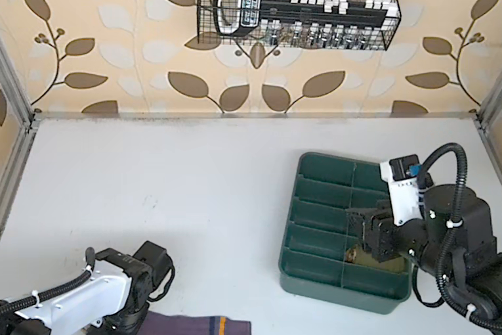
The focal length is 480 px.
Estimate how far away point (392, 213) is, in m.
0.658
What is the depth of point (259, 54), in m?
1.123
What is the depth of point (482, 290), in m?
0.524
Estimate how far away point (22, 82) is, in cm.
119.7
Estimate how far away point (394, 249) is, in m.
0.671
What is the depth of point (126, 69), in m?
1.153
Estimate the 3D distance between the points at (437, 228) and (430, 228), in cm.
0.7
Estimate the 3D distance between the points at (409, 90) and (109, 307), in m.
0.913
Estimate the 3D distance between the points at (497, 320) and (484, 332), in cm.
1.9
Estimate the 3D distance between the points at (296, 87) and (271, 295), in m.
0.528
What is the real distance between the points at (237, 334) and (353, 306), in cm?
21.9
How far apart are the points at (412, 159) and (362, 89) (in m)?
0.589
